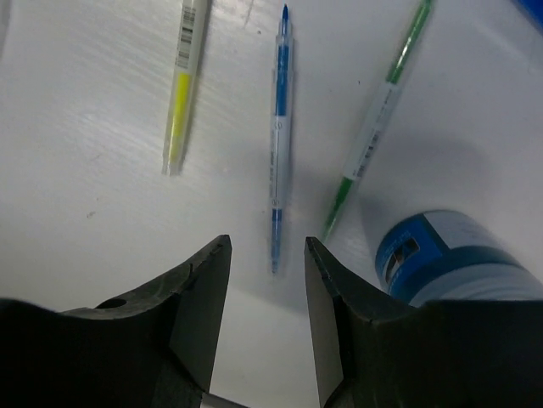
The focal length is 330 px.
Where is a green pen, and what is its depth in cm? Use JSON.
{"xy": [379, 112], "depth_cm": 15.9}
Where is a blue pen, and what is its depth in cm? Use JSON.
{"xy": [283, 70], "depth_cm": 15.2}
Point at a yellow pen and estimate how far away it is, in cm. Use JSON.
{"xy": [187, 48], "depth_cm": 14.8}
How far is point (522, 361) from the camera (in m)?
0.030
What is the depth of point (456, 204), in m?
0.180
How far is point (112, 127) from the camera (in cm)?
16.8
